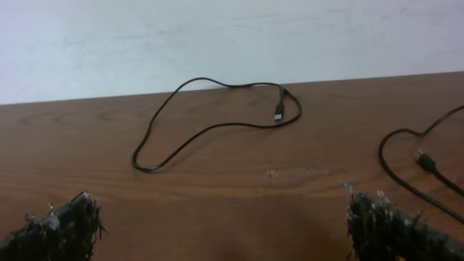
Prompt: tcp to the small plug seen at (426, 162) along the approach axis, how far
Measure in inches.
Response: The small plug seen at (426, 162) is 8.2 inches ahead.

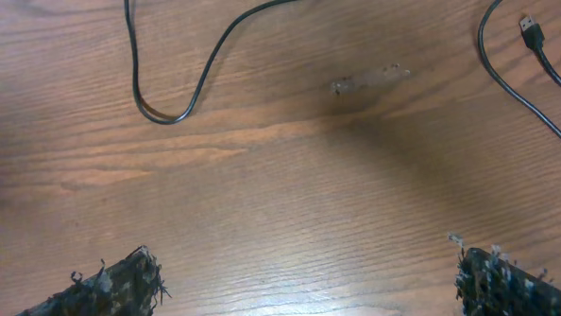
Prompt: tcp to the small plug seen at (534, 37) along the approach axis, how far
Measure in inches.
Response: The small plug seen at (534, 37) is 10.0 inches ahead.

